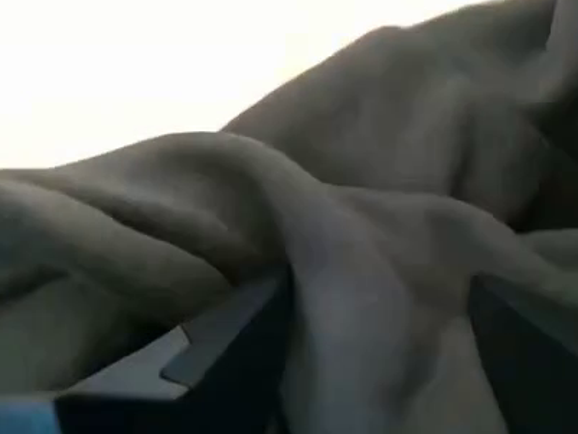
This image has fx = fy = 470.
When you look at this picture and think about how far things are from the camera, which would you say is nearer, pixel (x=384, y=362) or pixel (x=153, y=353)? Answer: Pixel (x=153, y=353)
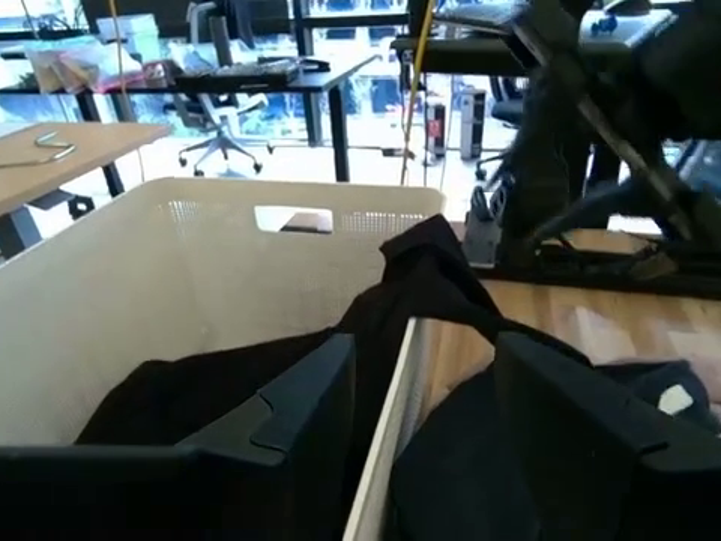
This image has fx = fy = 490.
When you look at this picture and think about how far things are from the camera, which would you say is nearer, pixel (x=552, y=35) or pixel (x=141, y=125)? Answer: Pixel (x=552, y=35)
